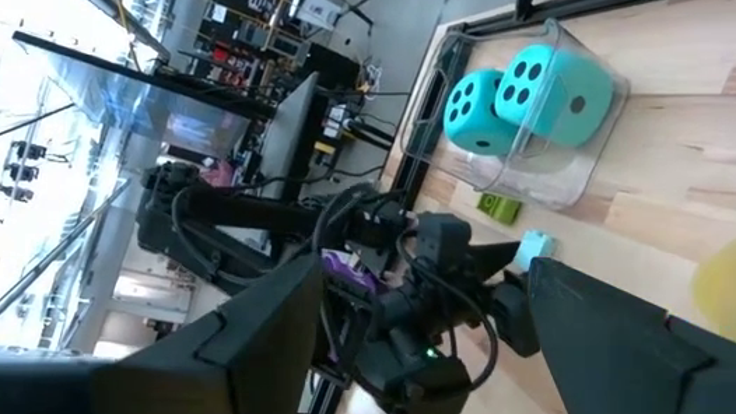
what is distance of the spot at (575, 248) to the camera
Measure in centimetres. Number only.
43.2

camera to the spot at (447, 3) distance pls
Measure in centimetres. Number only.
305.3

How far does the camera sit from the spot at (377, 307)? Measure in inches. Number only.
14.6

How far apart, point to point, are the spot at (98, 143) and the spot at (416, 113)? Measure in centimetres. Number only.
422.1

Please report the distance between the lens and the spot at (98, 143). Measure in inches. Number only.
164.5

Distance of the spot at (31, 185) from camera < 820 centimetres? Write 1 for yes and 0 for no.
1

